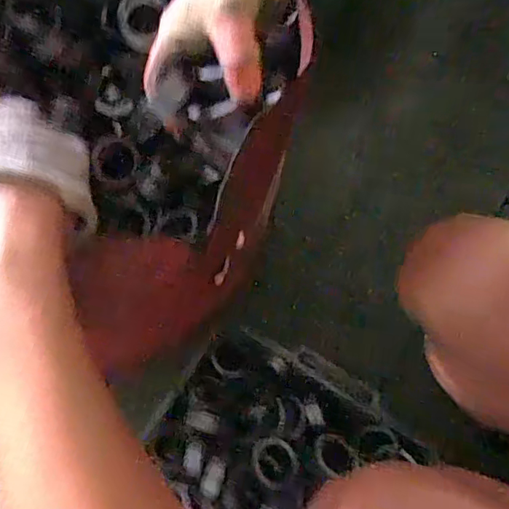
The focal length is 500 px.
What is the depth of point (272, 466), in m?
0.56
